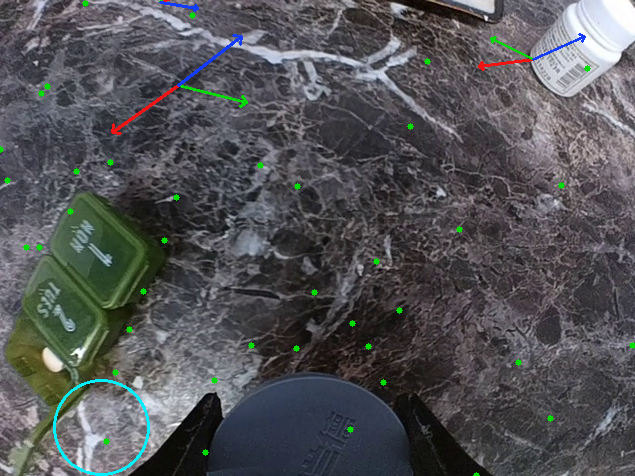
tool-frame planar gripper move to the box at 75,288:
left: 8.5 centimetres, then up: 2.7 centimetres
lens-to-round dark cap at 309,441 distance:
7.4 centimetres
